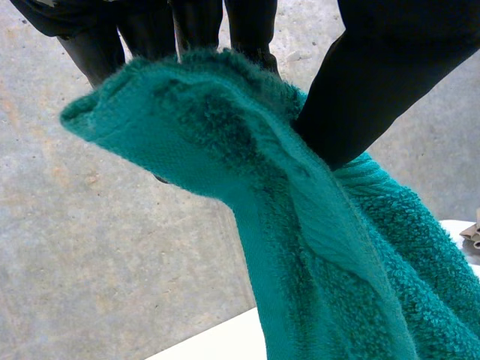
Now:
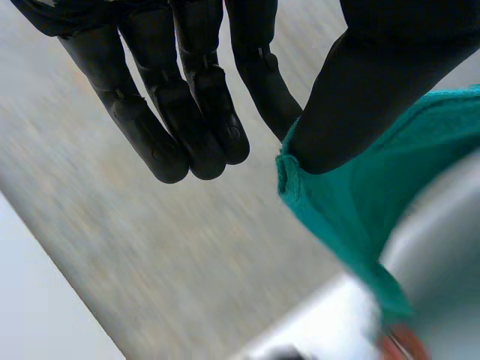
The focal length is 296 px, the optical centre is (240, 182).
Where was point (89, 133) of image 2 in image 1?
[3, 158]
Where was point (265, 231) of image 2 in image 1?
[137, 285]
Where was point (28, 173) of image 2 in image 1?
out of view
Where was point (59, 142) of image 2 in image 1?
out of view
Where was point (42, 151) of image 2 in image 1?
out of view
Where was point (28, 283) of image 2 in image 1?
out of view
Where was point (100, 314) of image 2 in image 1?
out of view
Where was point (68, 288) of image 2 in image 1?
out of view
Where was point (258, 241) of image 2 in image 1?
[128, 292]
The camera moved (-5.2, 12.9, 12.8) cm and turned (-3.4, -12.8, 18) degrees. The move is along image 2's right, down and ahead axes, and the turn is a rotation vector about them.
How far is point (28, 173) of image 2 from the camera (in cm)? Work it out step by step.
Same point in image 1: out of view, so can't triangulate
Depth ≈ 51.4 cm
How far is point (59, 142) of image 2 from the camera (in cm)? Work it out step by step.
Same point in image 1: out of view, so can't triangulate
Depth ≈ 51.6 cm
